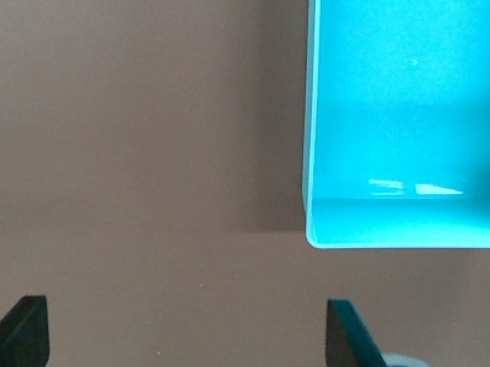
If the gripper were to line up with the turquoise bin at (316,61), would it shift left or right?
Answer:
The side of the gripper that the turquoise bin at (316,61) is on is the right.
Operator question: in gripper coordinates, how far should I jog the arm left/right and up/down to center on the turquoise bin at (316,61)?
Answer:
The alignment correction needed for the turquoise bin at (316,61) in the end effector's frame is 9.3 centimeters right and 9.5 centimeters up.
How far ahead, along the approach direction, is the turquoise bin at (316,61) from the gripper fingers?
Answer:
Moving straight along its axis, the tool tip reaches the level of the turquoise bin at (316,61) after 25.4 centimeters.
